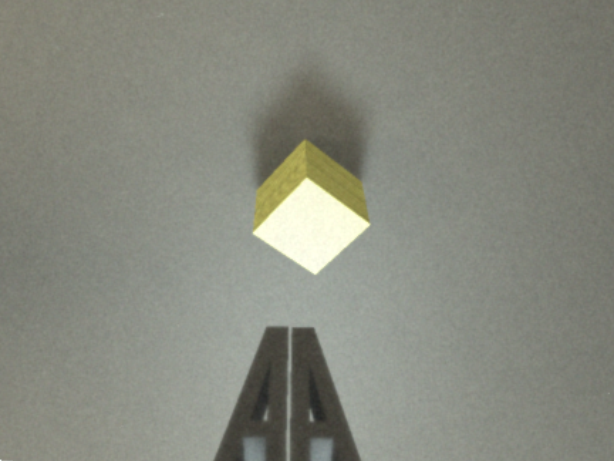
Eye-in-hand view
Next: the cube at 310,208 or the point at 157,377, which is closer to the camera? the cube at 310,208
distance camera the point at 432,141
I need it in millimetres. ~183mm
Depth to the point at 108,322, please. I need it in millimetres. ~224mm
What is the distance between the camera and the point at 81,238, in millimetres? ~201mm
